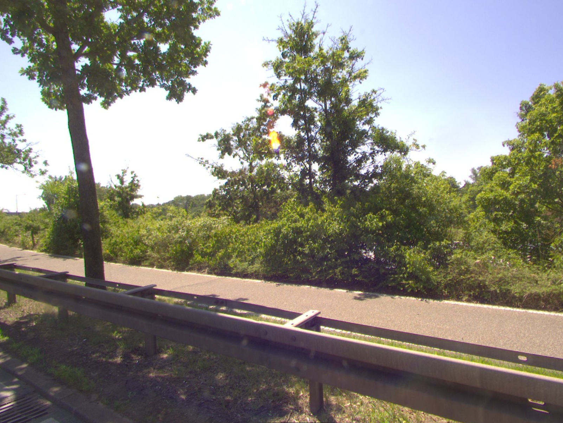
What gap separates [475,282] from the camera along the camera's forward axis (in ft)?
16.7

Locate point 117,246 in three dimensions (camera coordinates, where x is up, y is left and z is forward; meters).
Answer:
(-1.08, 5.24, 11.28)

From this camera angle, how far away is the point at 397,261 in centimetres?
590

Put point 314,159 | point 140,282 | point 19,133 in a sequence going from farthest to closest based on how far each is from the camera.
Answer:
point 19,133 > point 314,159 > point 140,282

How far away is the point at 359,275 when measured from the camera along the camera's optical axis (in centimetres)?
614

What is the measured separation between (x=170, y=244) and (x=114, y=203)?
1133 cm

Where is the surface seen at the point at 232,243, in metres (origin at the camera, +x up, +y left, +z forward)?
(-0.82, 1.29, 9.16)

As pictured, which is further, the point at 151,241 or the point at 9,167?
the point at 9,167

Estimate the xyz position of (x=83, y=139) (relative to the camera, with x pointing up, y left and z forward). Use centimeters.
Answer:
(107, 306, 551)

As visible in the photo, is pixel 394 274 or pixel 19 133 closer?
pixel 394 274

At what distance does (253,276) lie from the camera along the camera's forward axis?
298 inches

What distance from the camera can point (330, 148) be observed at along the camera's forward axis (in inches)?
361

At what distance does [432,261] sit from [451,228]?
0.79 meters

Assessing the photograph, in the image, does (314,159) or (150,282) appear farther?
(314,159)

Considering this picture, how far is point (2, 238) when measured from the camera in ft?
69.6

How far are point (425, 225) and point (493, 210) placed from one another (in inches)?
93.6

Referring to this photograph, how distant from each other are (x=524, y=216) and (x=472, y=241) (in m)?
1.94

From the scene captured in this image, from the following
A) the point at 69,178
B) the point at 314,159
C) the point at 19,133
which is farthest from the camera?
the point at 19,133

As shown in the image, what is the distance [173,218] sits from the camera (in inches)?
429

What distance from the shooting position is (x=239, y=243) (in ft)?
27.5

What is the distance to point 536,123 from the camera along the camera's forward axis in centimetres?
702

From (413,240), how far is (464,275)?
1193mm

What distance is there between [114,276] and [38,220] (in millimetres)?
15378
